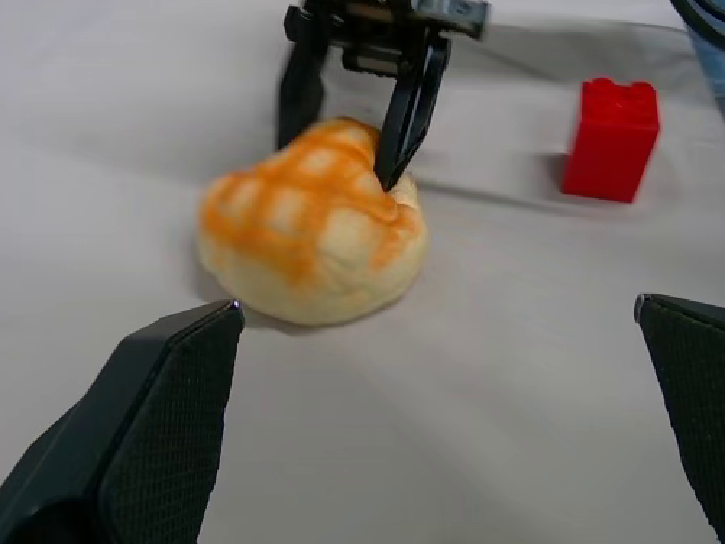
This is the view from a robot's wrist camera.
Measure the width of the red cube from the image. (in inches)
Answer: 1.1 inches wide.
Looking at this picture, how long is the red cube, in inches?
Answer: Somewhere around 1.8 inches.
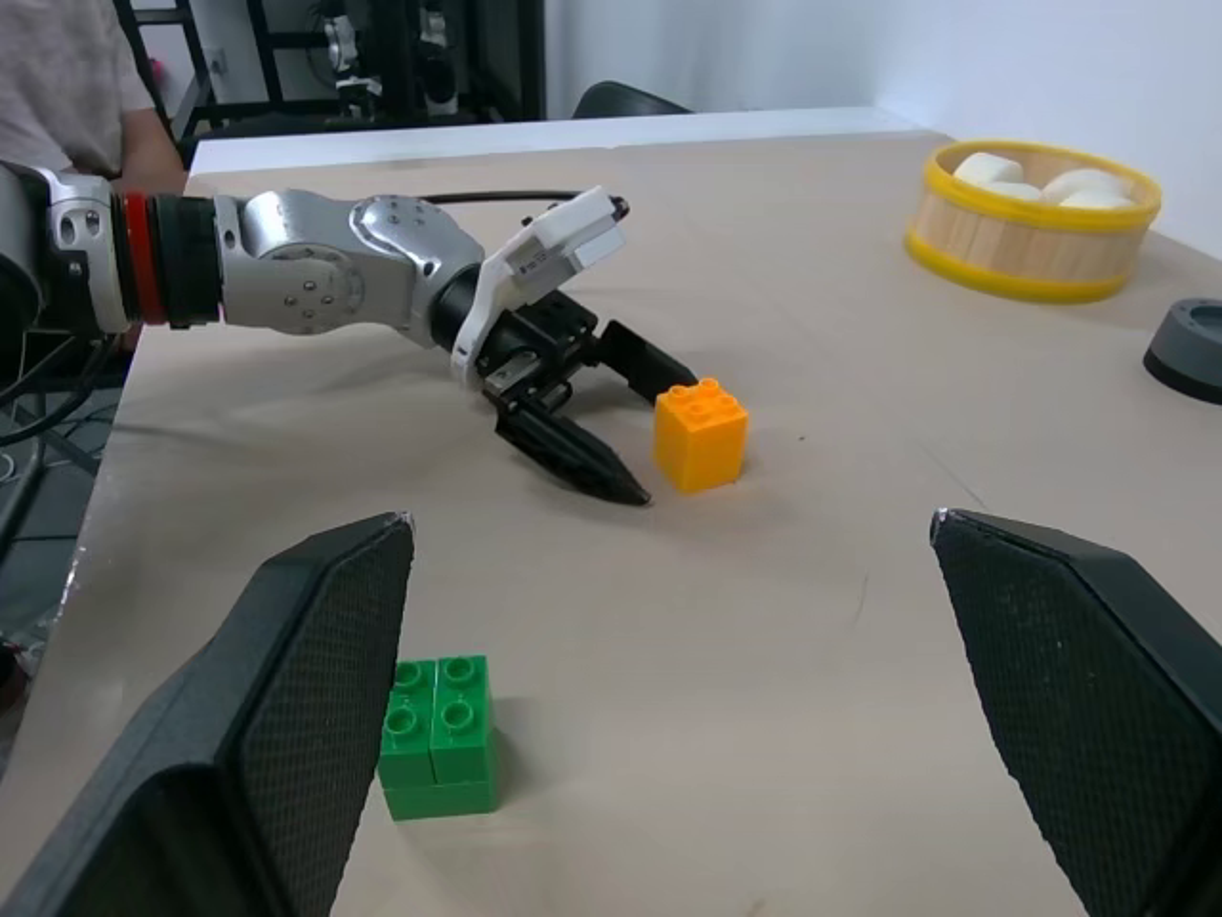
Measure the width of the orange-yellow studded cube from the image. (in inches)
Answer: 1.6 inches wide.
